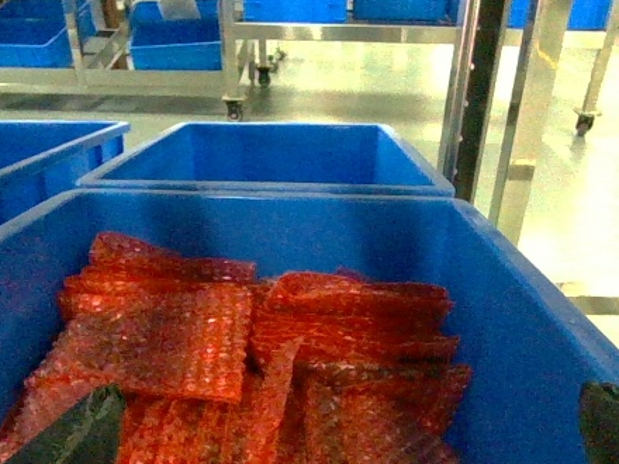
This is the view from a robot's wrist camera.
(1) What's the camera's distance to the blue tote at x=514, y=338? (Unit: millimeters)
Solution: 310
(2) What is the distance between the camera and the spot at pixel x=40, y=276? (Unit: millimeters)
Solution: 403
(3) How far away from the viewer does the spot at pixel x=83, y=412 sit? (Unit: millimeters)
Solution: 85
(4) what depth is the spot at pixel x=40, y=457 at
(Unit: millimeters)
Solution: 74
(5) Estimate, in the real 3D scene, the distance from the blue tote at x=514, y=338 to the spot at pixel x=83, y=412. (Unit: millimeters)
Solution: 271
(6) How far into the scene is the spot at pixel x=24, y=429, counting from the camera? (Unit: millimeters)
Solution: 312
